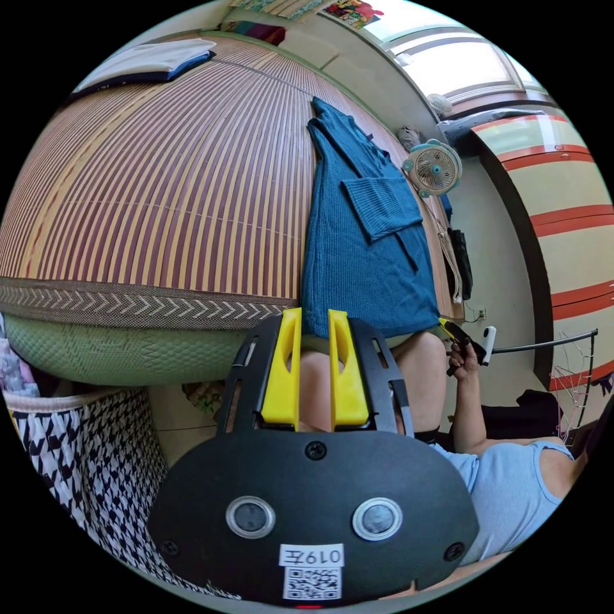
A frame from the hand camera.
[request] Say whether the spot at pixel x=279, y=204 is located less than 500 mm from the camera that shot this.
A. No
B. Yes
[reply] B
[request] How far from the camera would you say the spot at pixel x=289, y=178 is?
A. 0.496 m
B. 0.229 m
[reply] B
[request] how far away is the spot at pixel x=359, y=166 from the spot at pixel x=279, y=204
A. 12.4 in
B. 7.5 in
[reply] A
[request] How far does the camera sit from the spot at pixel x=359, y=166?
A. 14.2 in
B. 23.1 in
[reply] A
